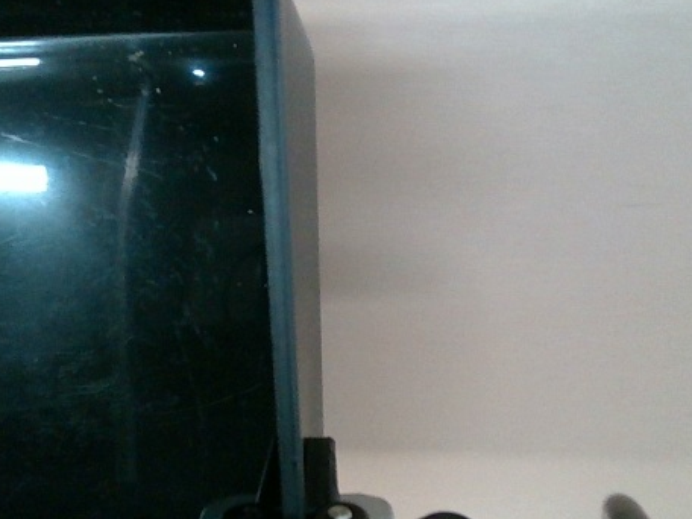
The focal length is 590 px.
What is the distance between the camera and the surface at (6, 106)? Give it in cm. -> That's 21.0 centimetres.
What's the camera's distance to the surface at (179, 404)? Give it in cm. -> The camera is 22.6 centimetres from the surface at (179, 404).
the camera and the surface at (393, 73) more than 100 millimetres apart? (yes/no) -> Yes
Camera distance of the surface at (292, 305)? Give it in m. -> Roughly 0.110 metres.
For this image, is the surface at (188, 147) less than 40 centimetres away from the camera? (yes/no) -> Yes
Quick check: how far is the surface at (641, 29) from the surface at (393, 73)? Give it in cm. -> My estimate is 12.1 centimetres.
